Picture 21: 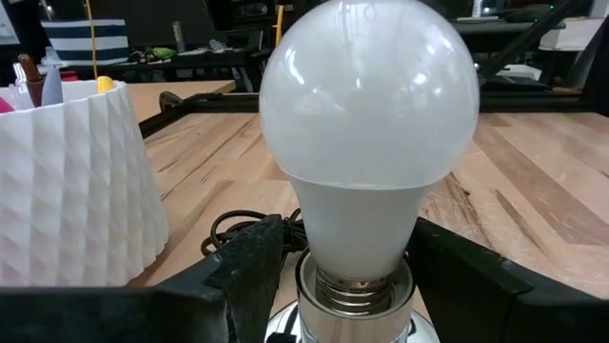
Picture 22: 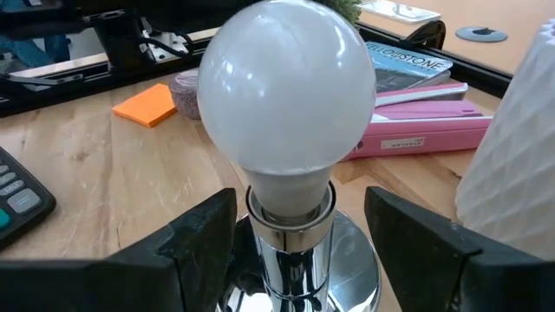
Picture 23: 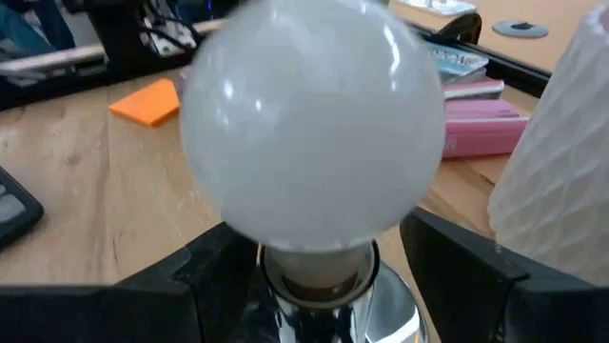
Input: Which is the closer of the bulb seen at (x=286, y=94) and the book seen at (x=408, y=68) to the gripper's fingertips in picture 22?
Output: bulb
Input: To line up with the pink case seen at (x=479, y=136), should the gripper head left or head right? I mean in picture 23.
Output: right
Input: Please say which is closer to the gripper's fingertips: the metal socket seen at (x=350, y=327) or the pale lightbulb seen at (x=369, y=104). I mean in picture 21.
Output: metal socket
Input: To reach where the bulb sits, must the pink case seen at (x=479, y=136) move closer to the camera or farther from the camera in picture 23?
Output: closer
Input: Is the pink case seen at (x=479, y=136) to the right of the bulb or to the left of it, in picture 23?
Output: right
